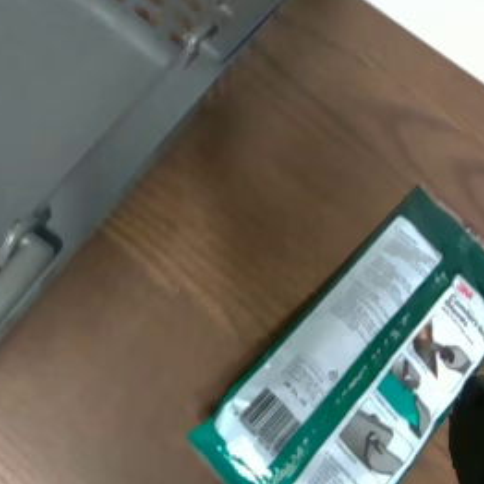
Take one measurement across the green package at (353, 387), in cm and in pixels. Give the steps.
Real size ≈ 13.3 cm
Edges: (291, 331), (422, 450)
Size in pixels = √((422 − 291)² + (450 − 331)²) = 177 px
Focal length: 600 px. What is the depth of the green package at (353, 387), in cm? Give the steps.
Depth = focal length × real size ÷ size in pixels = 600 × 13.3 ÷ 177 = 45.1 cm
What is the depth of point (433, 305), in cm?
49.1
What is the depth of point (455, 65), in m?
0.595
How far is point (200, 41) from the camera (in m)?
0.221
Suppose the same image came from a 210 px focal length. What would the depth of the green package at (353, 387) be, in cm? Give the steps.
Depth = focal length × real size ÷ size in pixels = 210 × 13.3 ÷ 177 = 15.8 cm
